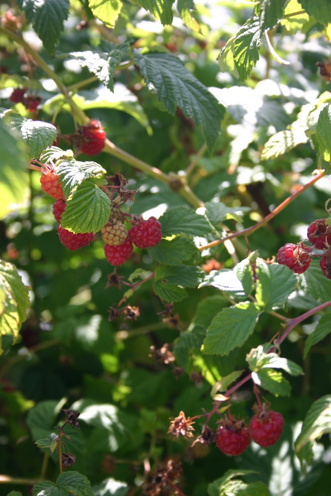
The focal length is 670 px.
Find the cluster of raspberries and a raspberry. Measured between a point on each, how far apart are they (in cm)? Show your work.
Cluster of raspberries: at (109, 231), depth: about 33.0 cm
Raspberry: at (266, 427), depth: about 34.0 cm
Gap across the image: about 12.7 cm
Depth gap = 34.0 - 33.0 = 1.0 cm
Total distance = sqrt(gap across the image^2 + depth gap^2) = sqrt(12.7^2 + 1.0^2) = 12.7 cm
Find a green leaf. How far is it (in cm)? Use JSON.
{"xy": [181, 92], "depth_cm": 38.1}
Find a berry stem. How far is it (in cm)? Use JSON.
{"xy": [267, 217], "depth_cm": 37.0}
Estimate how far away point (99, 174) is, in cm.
31.8
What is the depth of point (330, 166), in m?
0.34
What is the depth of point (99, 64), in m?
0.36
